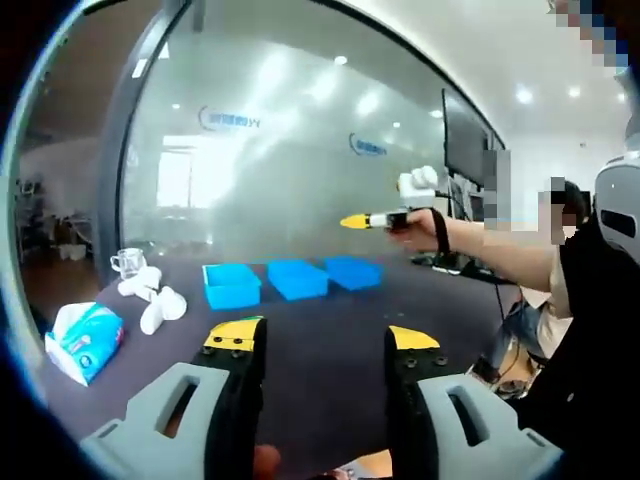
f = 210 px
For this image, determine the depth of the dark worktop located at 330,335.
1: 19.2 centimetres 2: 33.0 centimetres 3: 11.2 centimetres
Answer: 2
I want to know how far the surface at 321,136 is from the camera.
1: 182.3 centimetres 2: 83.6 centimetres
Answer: 2
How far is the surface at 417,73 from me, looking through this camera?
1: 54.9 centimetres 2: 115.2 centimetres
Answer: 2
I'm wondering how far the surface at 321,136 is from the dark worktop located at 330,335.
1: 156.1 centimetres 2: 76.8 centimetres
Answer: 2
